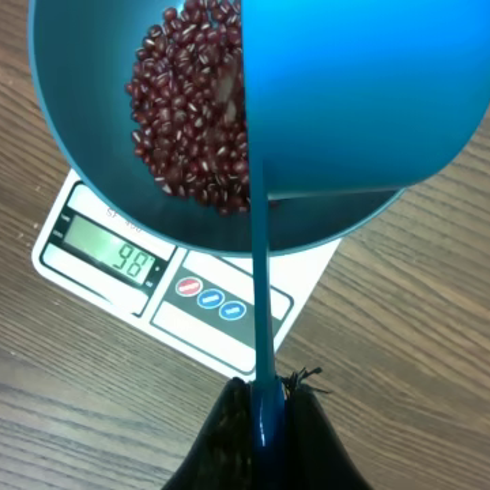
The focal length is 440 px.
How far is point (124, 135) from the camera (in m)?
0.214
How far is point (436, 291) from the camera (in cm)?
28.0
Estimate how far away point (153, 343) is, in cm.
27.4
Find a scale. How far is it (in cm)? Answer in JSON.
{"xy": [177, 290], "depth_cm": 25.5}
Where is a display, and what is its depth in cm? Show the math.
Location: (89, 238)
Endpoints: (69, 228), (149, 272)
Span in pixels = √((149 - 69)² + (272 - 228)²) = 91 px
Real span ≈ 5.2 cm
Depth = focal length × real span / span in pixels = 440 × 5.2 / 91 = 25.1 cm
